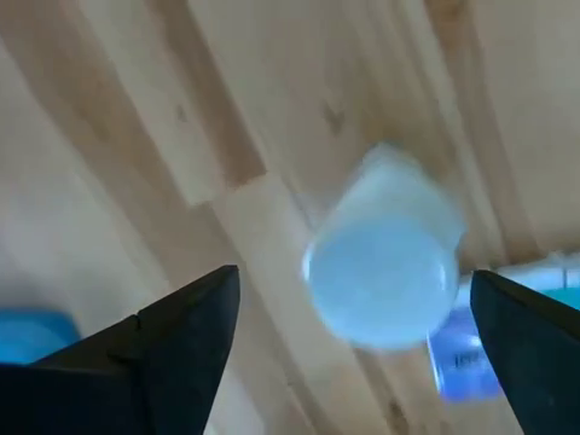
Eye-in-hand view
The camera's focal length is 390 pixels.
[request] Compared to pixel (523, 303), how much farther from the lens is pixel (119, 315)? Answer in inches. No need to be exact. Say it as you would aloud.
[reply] six inches
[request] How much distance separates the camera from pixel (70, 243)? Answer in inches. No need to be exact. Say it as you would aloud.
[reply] eight inches
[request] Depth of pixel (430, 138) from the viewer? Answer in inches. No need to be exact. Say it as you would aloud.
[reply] six inches
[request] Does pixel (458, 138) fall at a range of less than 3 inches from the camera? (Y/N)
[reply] N
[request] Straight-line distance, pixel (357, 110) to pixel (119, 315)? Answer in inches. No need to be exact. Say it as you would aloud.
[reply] seven inches
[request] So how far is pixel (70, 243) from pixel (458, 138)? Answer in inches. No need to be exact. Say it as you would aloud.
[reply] eight inches
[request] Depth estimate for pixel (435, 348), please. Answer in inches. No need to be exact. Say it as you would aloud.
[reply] seven inches
